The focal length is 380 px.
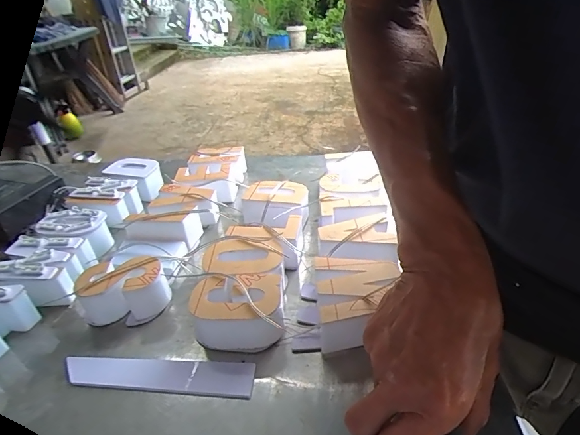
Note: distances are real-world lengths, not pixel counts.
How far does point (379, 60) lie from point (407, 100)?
0.141 feet

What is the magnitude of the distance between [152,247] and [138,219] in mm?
43

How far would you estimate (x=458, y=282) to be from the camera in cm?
23.6

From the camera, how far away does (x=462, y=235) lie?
0.803 ft

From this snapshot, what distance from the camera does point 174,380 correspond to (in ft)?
1.085

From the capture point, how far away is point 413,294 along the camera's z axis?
246mm

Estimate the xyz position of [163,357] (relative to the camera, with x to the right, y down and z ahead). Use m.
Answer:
(-0.119, 0.132, 0.355)

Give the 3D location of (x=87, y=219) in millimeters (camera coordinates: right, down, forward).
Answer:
(-256, 3, 475)

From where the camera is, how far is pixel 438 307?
0.232 m

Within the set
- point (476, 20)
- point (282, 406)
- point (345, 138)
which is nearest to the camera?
point (476, 20)

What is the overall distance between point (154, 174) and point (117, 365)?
32.9cm

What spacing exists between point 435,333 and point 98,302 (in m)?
0.313

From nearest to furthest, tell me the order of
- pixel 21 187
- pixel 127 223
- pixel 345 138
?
pixel 127 223 → pixel 21 187 → pixel 345 138

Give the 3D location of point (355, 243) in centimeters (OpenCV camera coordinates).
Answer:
(7.1, 2.8, 40.8)

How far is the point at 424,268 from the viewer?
0.813ft

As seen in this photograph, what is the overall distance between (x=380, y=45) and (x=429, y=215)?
15.1 centimetres

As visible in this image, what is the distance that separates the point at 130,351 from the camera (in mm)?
363

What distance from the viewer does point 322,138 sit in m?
2.770

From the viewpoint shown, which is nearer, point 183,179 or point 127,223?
point 127,223

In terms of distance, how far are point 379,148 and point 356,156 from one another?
0.905ft

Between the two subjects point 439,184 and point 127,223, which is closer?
point 439,184

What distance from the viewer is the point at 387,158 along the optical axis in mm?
291

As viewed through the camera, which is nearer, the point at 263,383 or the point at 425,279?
the point at 425,279
